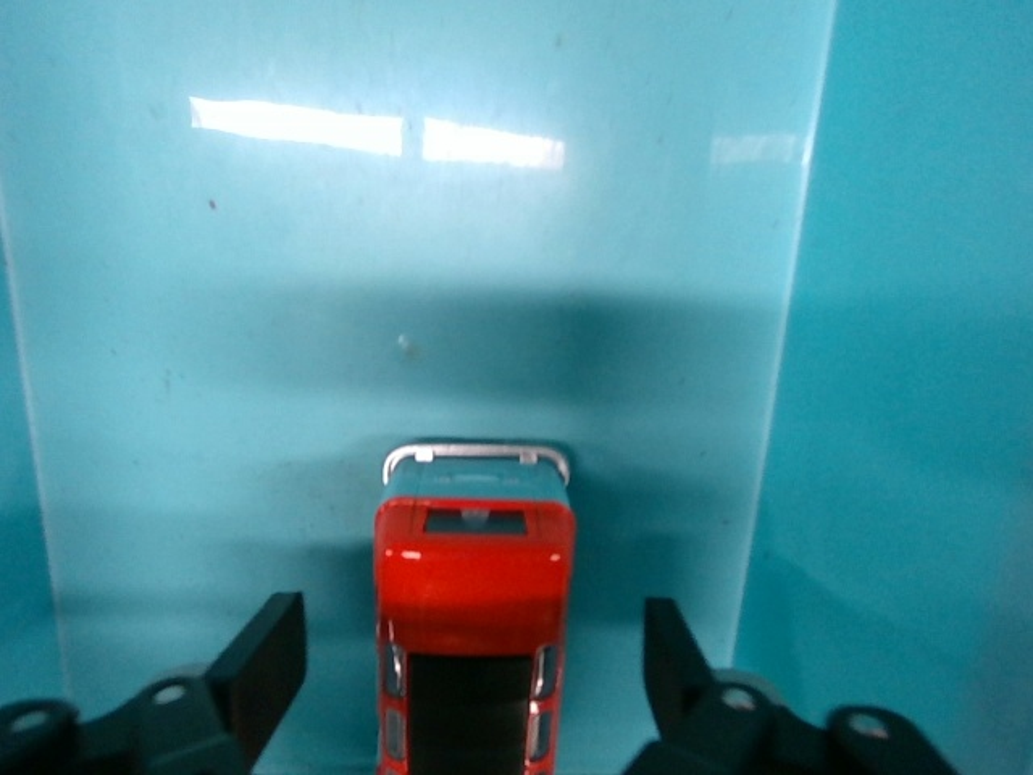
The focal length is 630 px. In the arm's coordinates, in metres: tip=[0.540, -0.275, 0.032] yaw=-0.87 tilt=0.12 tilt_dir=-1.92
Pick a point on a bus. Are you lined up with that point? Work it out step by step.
Bus: at (473, 624)
Going straight down, the gripper lands at: (479, 617)
Error right in the picture ≈ -0.001 m
Error up in the picture ≈ 0.015 m
Picture right, in the arm's axes = (cos(yaw), sin(yaw)) = (cos(-0.87), sin(-0.87)) = (0.645, -0.764)
Picture up, in the arm's axes = (-sin(yaw), cos(yaw)) = (0.764, 0.645)
Move = error right × picture right + error up × picture up = -0.001 × (0.645, -0.764) + 0.015 × (0.764, 0.645) = (0.011, 0.010) m
Goal = tip + move = (0.540, -0.275) + (0.011, 0.010) = (0.551, -0.265) m
Distance to move = √(0.011² + 0.010²) = 0.015 m
Lined up (within 0.02 m)? 0.015 < 0.02, so yes
